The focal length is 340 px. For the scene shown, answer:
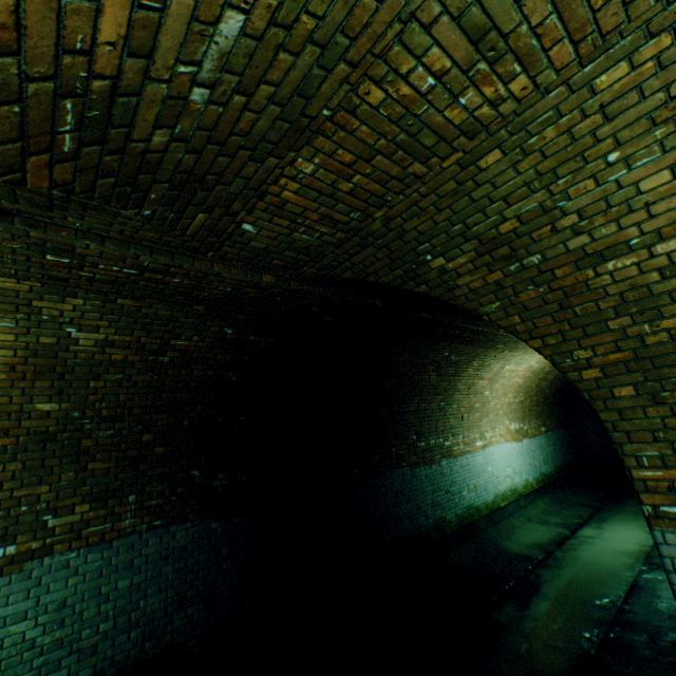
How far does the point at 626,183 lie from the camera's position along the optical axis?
2.08 m

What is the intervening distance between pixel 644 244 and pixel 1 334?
17.4ft

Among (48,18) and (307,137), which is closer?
(48,18)

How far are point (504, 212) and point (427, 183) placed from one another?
62 cm

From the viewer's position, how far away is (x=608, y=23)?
1.48m

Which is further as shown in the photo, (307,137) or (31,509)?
(31,509)

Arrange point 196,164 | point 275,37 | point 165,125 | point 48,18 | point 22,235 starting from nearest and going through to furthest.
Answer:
point 48,18 < point 275,37 < point 165,125 < point 196,164 < point 22,235

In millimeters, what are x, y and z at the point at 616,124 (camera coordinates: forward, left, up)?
(1860, -1532, 1177)

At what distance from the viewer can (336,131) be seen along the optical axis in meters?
1.85

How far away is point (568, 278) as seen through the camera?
262 centimetres

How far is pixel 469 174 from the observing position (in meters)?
2.23

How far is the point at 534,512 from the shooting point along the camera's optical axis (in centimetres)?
1000

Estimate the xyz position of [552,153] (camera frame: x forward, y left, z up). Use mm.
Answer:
(2045, -1300, 1115)

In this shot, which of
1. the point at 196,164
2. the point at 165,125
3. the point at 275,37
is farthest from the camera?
the point at 196,164

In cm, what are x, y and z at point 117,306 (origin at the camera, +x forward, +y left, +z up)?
(343, 223, 32)

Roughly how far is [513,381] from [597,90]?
1063cm

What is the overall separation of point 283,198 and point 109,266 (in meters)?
1.53

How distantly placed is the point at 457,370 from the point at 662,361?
603cm

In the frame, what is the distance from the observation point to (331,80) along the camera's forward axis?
5.08 ft

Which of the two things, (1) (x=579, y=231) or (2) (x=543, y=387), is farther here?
(2) (x=543, y=387)

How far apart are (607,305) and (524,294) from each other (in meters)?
0.57

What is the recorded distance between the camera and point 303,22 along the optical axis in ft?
4.11

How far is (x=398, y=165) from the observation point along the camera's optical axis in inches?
84.2
